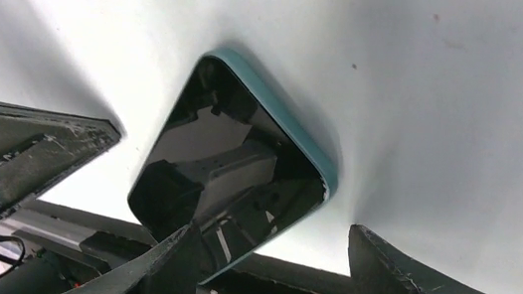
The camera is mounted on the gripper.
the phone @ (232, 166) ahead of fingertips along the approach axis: 29 mm.
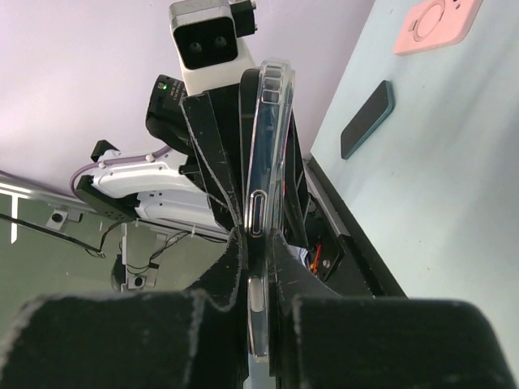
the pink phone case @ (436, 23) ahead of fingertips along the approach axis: 363 mm.
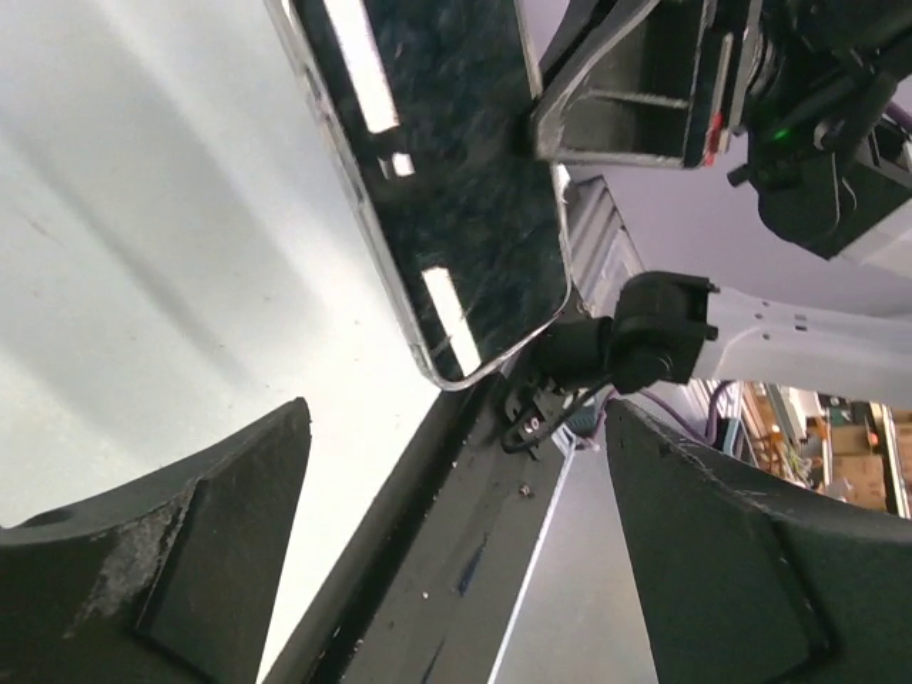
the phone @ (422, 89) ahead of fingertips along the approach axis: 78 mm.
